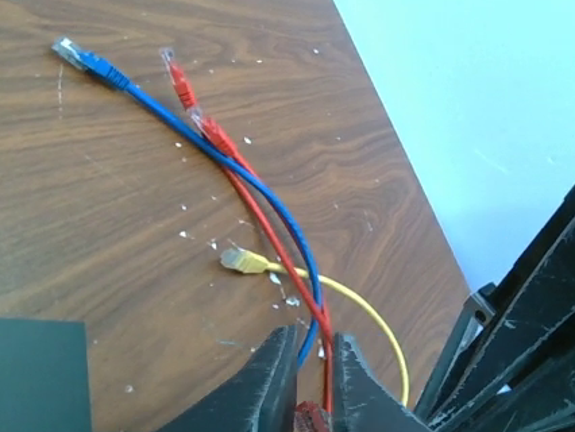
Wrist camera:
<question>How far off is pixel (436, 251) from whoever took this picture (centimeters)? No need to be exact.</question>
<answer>70</answer>
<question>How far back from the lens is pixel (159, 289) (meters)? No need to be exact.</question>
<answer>0.31</answer>
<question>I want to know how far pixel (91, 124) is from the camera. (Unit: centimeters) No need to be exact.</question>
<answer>32</answer>
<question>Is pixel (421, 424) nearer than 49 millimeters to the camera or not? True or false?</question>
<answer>False.</answer>
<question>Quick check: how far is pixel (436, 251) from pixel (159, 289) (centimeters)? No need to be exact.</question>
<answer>48</answer>
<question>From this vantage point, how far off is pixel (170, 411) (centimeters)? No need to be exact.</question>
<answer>28</answer>
